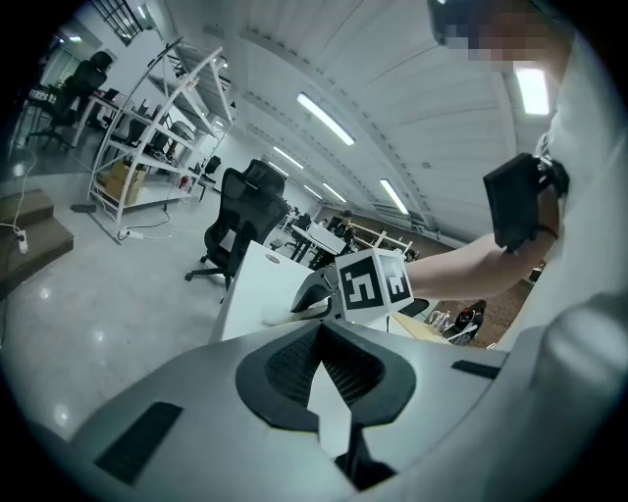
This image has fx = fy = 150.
Operator: camera to point (277, 123) distance pls
Robot: 335 centimeters.
Operator: depth from camera for point (425, 180)
Robot: 238 centimeters.
Operator: Under 10 centimeters from the camera, the tissue at (277, 317)?
Robot: No.
Operator: Checking: how far is point (395, 123) from my camera right now?
Robot: 165 centimeters.
Operator: Which is at less depth: point (301, 116) or point (225, 223)?
Robot: Point (225, 223).
Operator: closest to cam between point (308, 155) and point (291, 199)?
Robot: Point (308, 155).
Operator: How far apart are the tissue at (277, 317) and point (395, 123) in real space, point to point?
Robot: 273 centimeters.
Operator: How much distance lies between point (291, 199) and point (277, 123), point to point?
Robot: 271 centimeters.
